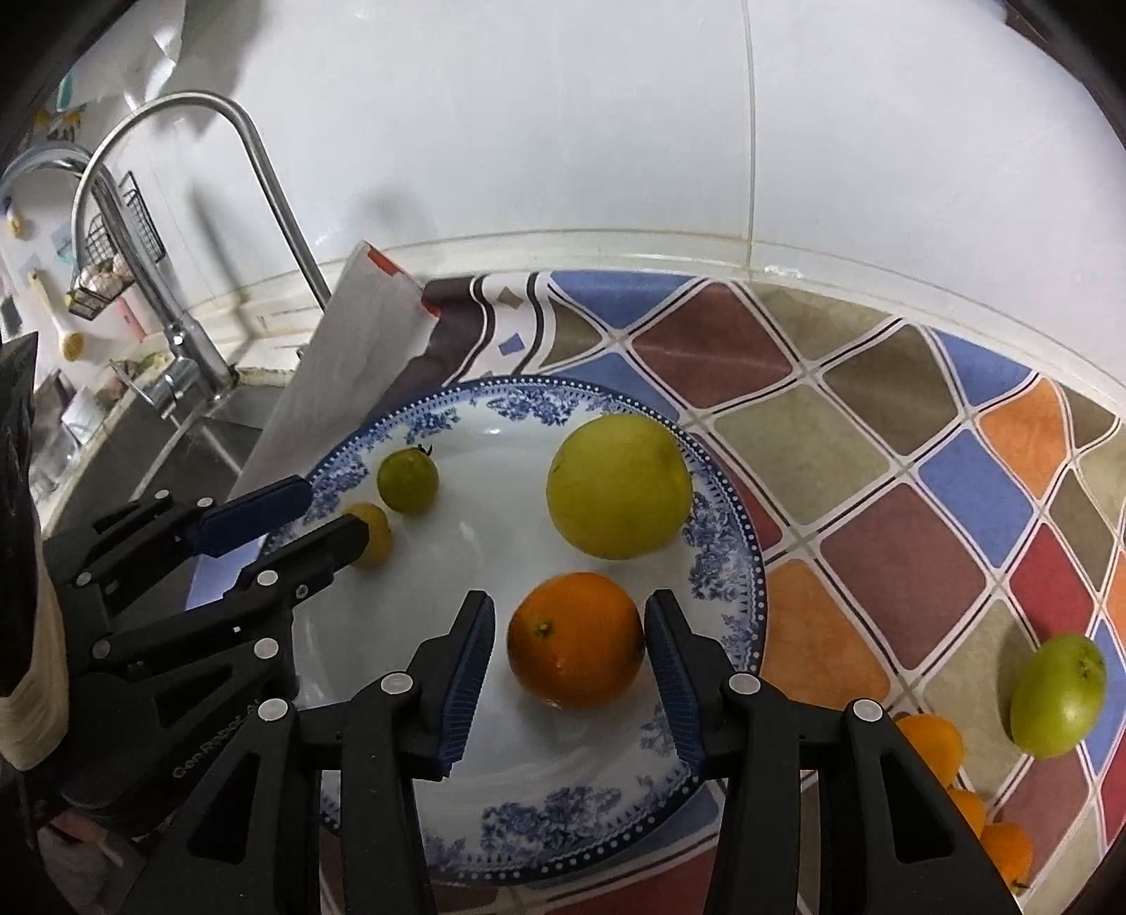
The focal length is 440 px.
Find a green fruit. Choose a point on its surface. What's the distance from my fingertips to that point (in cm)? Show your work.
Where the fingertips would meet: at (573, 604), depth ~ 12.9 cm
Green fruit: at (408, 474), depth ~ 17.5 cm
Forward = object depth - fingertip depth = 17.5 - 12.9 = 4.6 cm
Right of the fingertips ~ -6.9 cm
Down from the fingertips ~ -4.1 cm
Total distance = sqrt(forward**2 + right**2 + down**2) = sqrt(4.6**2 + (-6.9)**2 + (-4.1)**2) = 9.3 cm
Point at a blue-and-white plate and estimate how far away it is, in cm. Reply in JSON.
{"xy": [549, 789], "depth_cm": 10.9}
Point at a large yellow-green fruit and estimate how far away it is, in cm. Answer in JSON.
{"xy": [619, 484], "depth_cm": 13.3}
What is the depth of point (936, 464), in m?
0.16
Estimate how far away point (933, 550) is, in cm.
13.8
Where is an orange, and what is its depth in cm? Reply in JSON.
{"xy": [576, 640], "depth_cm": 9.6}
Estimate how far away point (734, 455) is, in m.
0.18
